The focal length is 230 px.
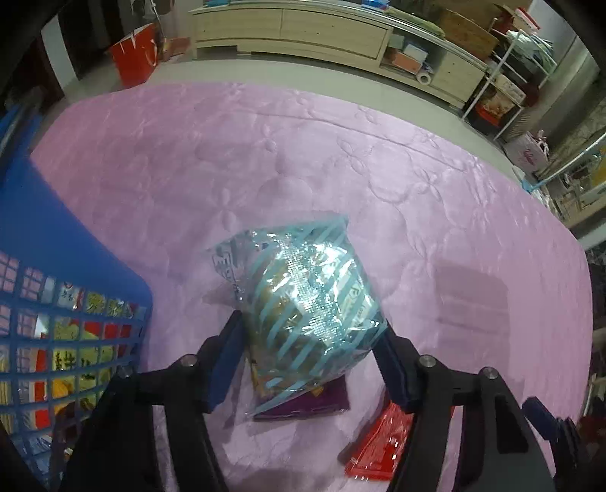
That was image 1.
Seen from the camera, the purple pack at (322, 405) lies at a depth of ten centimetres.
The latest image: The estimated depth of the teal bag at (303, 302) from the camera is ten centimetres.
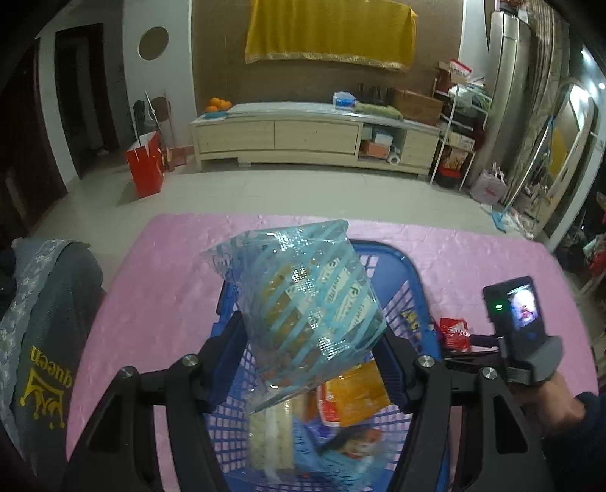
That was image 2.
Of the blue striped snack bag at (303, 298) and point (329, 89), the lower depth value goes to the blue striped snack bag at (303, 298).
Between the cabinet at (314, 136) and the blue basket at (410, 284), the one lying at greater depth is the cabinet.
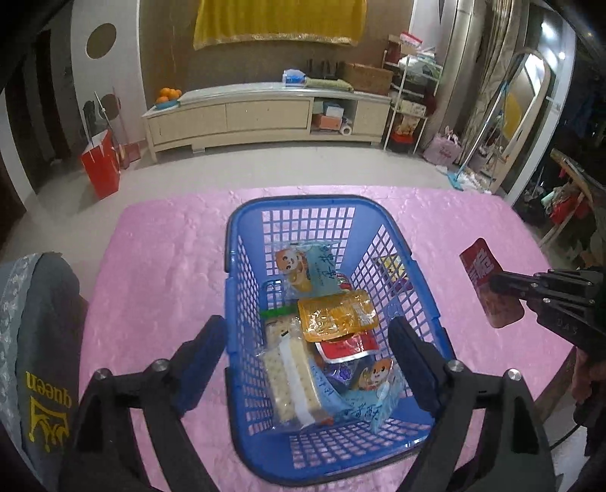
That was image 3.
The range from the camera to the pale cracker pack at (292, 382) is eighteen centimetres.
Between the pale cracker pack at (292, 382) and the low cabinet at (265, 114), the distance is one hundred forty-nine centimetres.
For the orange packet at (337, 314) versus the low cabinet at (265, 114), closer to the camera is the orange packet.
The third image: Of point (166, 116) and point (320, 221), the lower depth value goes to point (320, 221).
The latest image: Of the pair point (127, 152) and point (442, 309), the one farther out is point (127, 152).
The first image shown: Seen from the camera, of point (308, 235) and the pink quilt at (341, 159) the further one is the pink quilt at (341, 159).
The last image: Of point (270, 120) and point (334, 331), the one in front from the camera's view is point (334, 331).
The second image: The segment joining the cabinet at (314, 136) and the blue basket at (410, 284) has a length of one hundred thirty-eight centimetres.
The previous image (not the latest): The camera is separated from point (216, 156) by one hundred forty-one centimetres.
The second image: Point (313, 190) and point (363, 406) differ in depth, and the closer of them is point (363, 406).
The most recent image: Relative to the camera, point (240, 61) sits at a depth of one hundred seventeen centimetres.
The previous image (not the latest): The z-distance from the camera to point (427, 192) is one hundred forty-two centimetres.
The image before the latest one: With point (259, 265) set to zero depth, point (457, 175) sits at one hundred thirty centimetres.
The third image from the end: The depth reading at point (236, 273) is eleven centimetres.
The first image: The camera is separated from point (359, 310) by ten centimetres.
